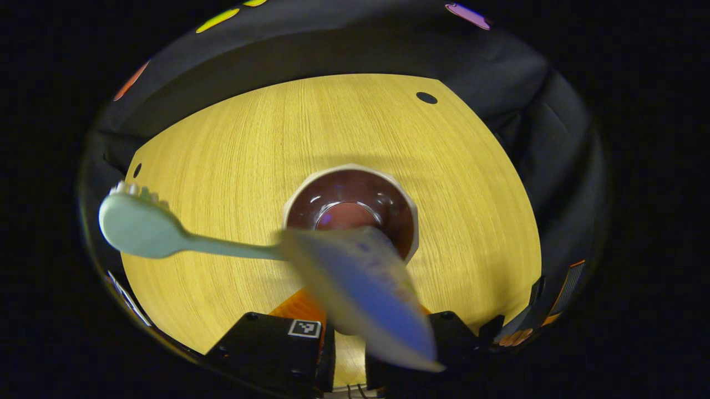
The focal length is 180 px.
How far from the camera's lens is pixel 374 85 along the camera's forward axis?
37.4 centimetres

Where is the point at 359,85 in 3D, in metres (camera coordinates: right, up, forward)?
(0.017, 0.352, 0.370)

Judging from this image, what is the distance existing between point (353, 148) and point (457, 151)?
0.809ft

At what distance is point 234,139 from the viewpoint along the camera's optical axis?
0.32 meters

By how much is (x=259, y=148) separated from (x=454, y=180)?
0.41 metres

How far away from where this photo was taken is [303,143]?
1.063ft

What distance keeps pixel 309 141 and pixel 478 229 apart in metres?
0.40

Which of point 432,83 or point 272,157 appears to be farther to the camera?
point 432,83

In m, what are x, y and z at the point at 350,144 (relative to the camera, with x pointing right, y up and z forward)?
(-0.005, 0.131, 0.330)

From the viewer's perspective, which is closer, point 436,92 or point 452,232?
point 452,232

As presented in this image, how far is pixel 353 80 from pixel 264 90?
0.25 m

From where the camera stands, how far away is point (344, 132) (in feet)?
1.10

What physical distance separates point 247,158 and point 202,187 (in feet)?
0.43

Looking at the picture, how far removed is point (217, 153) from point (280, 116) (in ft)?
0.58

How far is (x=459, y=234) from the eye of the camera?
0.29m

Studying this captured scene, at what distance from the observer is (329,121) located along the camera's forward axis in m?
0.34

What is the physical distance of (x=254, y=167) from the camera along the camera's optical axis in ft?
1.00

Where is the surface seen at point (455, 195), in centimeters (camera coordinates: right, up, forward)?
(20.5, 1.7, 31.5)

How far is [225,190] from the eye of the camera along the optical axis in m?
0.29

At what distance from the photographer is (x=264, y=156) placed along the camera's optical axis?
1.022 feet
